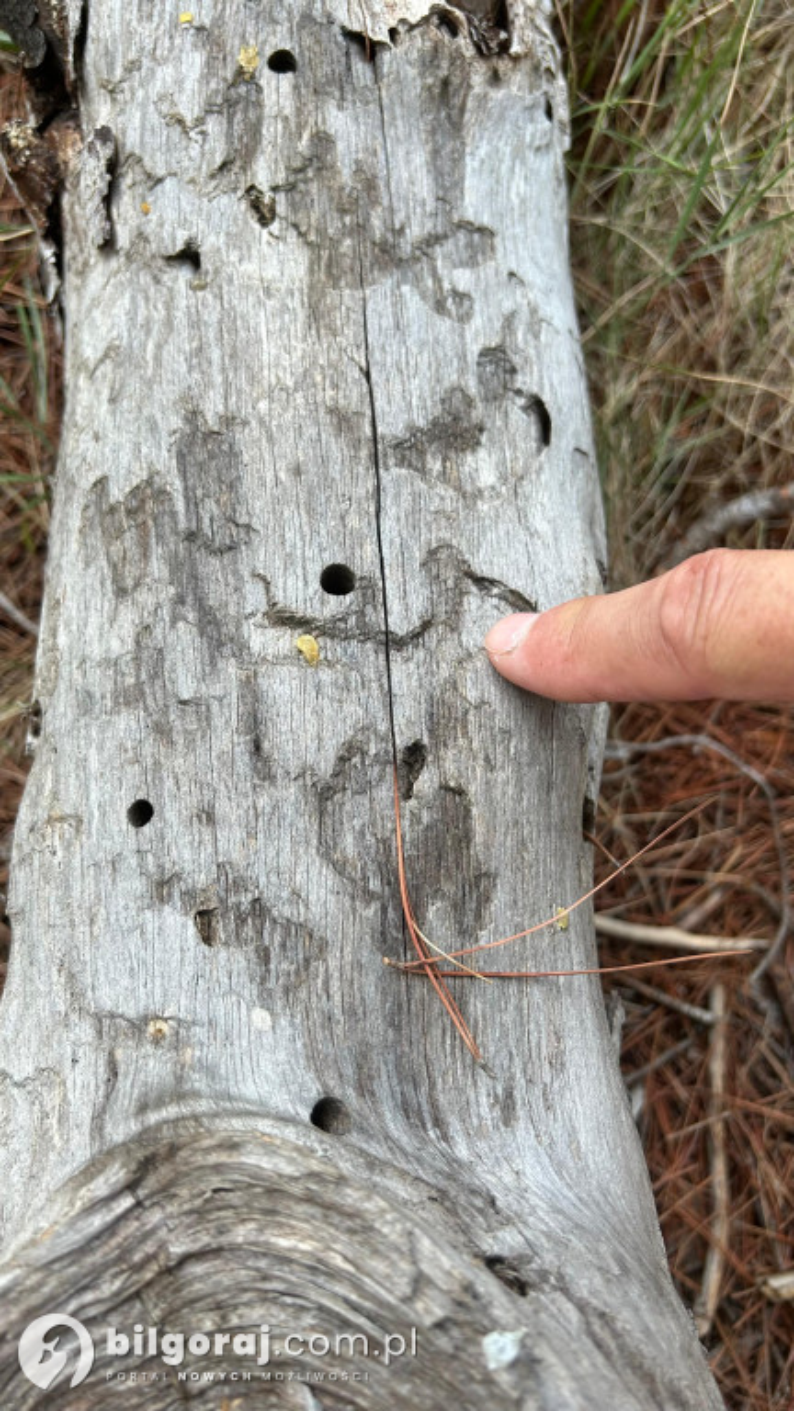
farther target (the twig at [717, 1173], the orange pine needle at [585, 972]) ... The twig.
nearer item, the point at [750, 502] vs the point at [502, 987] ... The point at [502, 987].
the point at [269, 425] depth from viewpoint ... 22 cm.
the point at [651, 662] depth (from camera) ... 20 cm.
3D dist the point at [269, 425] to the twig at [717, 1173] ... 18 cm.
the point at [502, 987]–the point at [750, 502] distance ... 15 cm.
